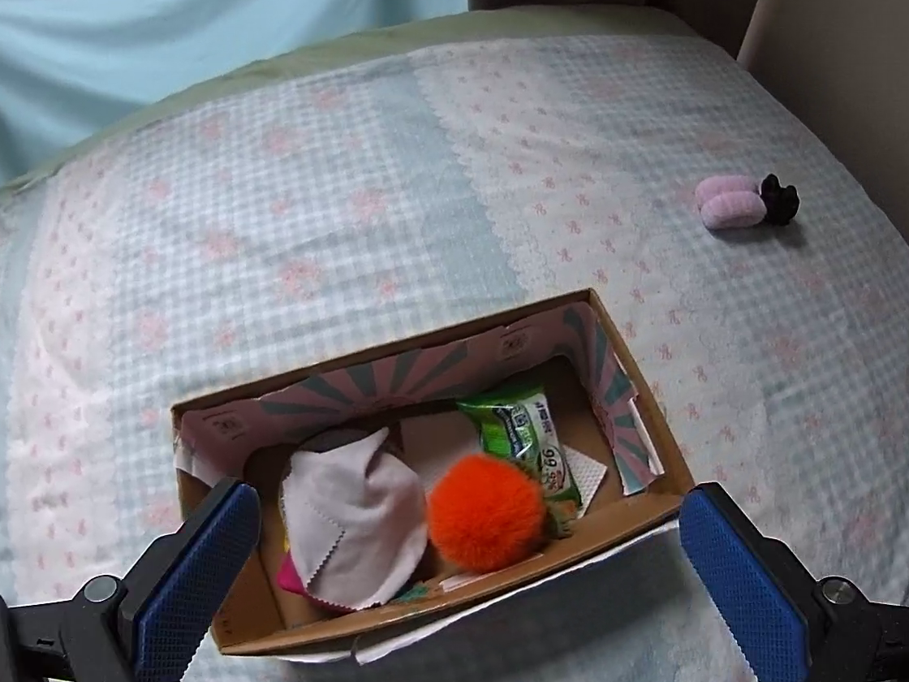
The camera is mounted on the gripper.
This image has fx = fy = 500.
Query: Verify: width of the orange pompom seen at (x=486, y=513) > 50 millimeters?
Result: Yes.
Query: Measure the straight-line distance from the green wipes packet seen at (x=531, y=442) to the orange pompom seen at (x=486, y=513). Use millimetres. Reply in plain English.
Result: approx 78 millimeters
Query: How far into the scene is the pale grey cloth seen at (x=355, y=536), counting from the camera, in millimetres? Reply in plain English.
Result: Its depth is about 307 millimeters.
Query: Which one is more in the foreground, the green wipes packet seen at (x=531, y=442) or the orange pompom seen at (x=486, y=513)? Reply in plain English.
Result: It's the orange pompom.
